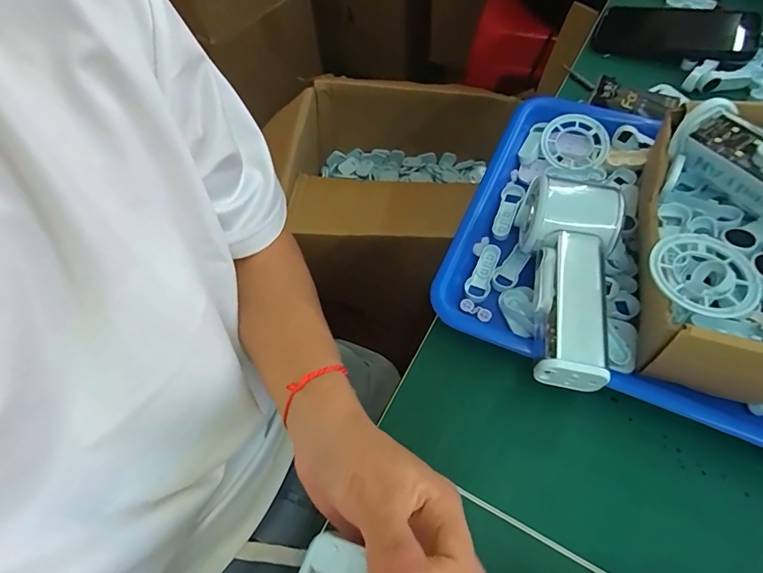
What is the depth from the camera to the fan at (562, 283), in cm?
29.9
